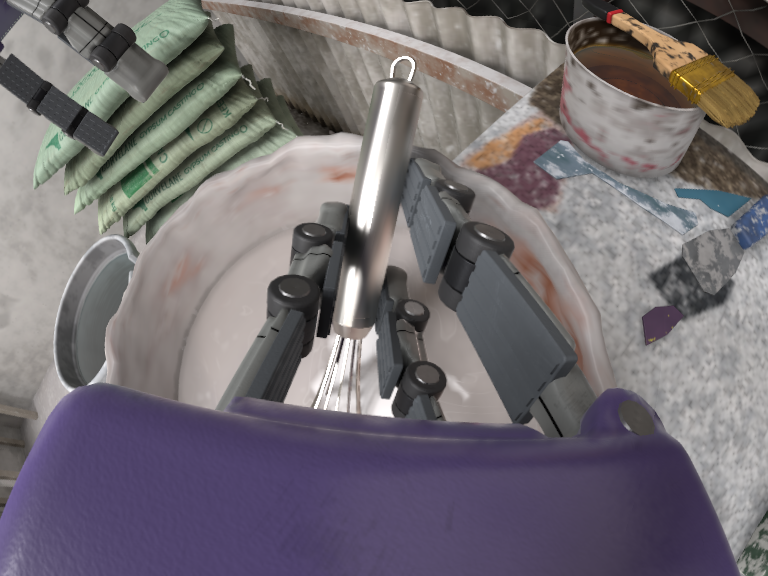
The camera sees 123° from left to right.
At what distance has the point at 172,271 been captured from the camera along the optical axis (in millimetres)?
217

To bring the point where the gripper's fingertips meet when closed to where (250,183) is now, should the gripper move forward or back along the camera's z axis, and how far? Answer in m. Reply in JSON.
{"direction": "forward", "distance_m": 0.062}

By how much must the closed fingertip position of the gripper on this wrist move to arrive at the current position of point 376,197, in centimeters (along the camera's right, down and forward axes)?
(0.3, -2.0, -0.8)

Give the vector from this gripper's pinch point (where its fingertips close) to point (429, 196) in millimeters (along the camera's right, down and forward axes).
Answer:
(20, -12, -39)

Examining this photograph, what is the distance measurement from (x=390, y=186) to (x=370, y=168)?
0.42 inches

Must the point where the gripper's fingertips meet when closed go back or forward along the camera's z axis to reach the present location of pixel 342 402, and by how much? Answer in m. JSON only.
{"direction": "forward", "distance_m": 0.042}

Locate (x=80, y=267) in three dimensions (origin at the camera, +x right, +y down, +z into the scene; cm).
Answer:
(-97.4, -6.6, 85.7)

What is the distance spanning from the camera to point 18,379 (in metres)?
1.50

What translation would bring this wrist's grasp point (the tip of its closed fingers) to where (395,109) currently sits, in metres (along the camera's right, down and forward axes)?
(0.011, -0.054, -0.019)

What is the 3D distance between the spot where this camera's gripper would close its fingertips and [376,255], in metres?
0.004

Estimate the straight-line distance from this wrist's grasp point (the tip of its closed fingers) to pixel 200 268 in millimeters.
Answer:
151

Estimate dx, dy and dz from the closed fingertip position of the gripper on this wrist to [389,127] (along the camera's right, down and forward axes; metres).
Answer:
(0.008, -0.047, -0.017)

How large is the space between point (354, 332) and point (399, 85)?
0.11 m

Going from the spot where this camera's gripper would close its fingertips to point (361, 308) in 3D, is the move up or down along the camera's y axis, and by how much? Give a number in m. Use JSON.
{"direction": "down", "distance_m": 0.025}

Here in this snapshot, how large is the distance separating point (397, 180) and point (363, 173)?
1.4 centimetres

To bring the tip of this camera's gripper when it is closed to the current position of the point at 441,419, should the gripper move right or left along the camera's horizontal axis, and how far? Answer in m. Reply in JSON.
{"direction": "right", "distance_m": 0.024}

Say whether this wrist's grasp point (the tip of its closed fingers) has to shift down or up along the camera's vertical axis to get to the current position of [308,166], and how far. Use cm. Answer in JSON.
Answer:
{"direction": "up", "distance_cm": 5.5}

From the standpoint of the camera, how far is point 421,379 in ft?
0.38

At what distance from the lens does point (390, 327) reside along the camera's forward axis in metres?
0.14

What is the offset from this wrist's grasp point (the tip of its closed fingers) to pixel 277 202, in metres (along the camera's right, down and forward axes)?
(-0.063, -0.040, 0.076)
